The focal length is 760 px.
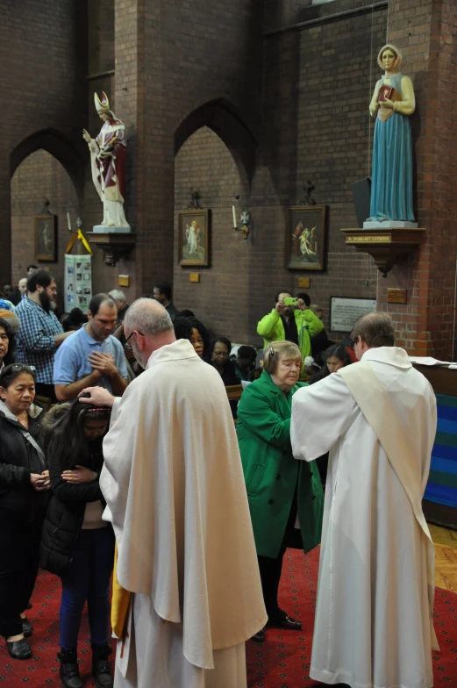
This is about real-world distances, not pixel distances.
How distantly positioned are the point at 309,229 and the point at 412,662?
361 inches

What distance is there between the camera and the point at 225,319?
531 inches

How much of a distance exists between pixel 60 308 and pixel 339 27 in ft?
26.5

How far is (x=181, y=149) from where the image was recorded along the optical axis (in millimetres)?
14211

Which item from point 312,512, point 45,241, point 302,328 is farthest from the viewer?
point 45,241

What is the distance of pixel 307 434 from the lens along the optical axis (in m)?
3.56

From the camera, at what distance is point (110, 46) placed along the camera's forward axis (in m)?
14.5

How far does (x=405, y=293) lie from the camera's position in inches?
302

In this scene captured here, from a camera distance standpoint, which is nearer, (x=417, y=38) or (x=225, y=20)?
(x=417, y=38)

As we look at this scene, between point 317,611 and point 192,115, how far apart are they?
970 centimetres

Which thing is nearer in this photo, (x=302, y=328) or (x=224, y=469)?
(x=224, y=469)

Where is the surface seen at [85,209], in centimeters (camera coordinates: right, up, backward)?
(-290, 273, -1549)

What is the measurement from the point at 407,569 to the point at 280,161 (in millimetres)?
9753

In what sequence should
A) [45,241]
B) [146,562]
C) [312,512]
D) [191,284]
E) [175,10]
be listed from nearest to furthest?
[146,562]
[312,512]
[175,10]
[191,284]
[45,241]

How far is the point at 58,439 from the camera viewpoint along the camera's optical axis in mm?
3477

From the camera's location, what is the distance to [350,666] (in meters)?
3.50

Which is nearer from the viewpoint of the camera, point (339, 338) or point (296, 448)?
point (296, 448)

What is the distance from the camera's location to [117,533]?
2.96m

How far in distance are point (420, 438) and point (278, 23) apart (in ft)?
33.8

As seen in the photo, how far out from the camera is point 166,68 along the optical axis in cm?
1120

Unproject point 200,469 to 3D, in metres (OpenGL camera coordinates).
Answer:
(-0.11, -0.48, -2.92)

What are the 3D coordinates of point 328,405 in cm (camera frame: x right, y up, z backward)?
(46, -28, -351)

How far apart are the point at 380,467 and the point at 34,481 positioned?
1681mm
